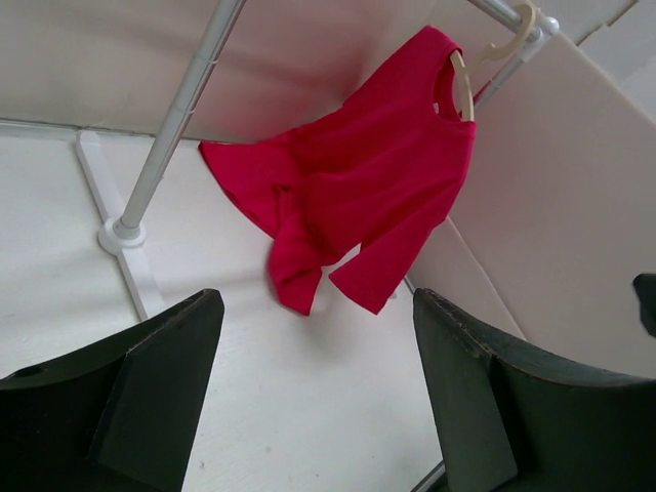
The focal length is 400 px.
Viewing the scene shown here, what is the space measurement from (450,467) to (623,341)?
75.4 cm

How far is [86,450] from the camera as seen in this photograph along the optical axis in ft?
0.222

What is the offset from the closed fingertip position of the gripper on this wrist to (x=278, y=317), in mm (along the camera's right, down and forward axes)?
(-81, 91, 510)

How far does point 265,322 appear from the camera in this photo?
64.0 cm

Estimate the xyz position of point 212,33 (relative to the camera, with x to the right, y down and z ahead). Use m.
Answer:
(-0.106, -0.197, 0.358)

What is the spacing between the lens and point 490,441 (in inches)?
3.07

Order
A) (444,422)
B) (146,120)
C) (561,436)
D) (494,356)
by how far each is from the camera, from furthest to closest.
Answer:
(146,120) → (444,422) → (494,356) → (561,436)

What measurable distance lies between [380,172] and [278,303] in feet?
0.913

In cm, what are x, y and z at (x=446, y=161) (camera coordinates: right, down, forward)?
(16.7, -13.0, 57.8)

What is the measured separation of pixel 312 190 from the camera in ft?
2.535

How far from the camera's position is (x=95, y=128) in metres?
0.659

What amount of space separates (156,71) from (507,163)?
655 mm

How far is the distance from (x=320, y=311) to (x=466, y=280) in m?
0.352

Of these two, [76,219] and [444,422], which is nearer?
[444,422]

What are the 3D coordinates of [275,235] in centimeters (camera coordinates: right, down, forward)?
(-10.4, -3.1, 75.1)

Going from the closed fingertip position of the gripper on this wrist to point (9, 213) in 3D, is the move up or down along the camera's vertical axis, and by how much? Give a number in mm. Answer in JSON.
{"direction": "up", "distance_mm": 65}

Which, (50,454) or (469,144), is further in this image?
(469,144)

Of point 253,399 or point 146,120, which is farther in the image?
point 146,120

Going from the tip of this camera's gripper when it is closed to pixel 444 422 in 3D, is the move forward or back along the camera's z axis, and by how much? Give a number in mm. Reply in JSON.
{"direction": "back", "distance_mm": 40}

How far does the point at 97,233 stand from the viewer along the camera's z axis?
552 millimetres

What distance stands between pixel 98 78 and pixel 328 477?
26.57 inches

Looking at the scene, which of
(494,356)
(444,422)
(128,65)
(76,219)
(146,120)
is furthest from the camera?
(146,120)

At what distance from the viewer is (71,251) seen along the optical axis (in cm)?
52.3

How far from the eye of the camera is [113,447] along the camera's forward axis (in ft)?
0.248

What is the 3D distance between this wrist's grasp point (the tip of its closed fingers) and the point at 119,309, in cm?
46.1

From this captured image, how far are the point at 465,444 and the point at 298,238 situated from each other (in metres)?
0.676

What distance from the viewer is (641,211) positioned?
64.9 centimetres
